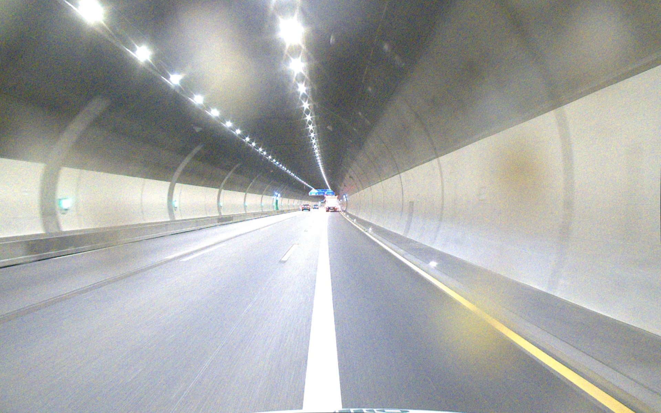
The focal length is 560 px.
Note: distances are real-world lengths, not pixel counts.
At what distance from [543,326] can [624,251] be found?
5.41 feet

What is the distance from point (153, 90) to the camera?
28.4 metres

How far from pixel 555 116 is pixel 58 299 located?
8.57 meters

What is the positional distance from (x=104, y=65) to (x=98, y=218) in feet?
35.8

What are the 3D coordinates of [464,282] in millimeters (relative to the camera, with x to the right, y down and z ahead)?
(2514, 1467, 10864)

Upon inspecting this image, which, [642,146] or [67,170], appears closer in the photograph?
[642,146]

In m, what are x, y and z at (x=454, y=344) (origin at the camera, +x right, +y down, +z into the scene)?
(1.34, 1.53, 6.30)

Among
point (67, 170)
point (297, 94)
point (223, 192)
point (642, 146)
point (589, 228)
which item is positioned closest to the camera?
point (642, 146)

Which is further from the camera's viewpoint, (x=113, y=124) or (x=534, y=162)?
(x=113, y=124)

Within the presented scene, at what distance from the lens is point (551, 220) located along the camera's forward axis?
9.95m

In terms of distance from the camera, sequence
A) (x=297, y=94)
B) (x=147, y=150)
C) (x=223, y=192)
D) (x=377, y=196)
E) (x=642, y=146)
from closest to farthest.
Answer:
(x=642, y=146) → (x=297, y=94) → (x=147, y=150) → (x=377, y=196) → (x=223, y=192)

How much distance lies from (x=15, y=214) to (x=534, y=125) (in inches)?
827

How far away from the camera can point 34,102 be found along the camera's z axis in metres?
20.9

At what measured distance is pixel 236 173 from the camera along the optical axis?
6861 centimetres

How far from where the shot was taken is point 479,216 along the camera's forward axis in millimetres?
14575

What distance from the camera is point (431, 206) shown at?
21191 millimetres

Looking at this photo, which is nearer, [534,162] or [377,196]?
[534,162]

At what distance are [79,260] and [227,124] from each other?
30.5m

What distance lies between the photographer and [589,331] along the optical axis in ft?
21.4

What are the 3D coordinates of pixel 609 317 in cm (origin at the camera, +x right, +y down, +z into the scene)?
(352, 141, 716)

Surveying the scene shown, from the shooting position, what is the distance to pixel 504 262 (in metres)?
11.9

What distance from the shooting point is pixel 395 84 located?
1884 cm

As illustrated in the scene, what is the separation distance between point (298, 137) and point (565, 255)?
162 ft
